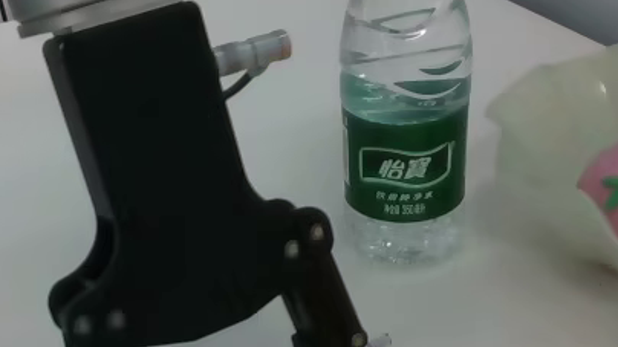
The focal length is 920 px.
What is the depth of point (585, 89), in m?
0.52
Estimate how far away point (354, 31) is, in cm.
41.8
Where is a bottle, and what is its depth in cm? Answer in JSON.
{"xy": [407, 45], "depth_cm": 40.6}
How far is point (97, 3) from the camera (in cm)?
23.3
